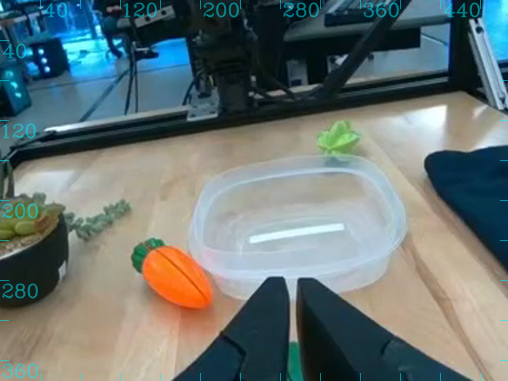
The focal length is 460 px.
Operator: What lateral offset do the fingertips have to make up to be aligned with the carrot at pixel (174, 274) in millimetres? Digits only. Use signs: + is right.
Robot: -71
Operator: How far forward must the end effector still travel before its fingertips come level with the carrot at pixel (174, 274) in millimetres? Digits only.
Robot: 222
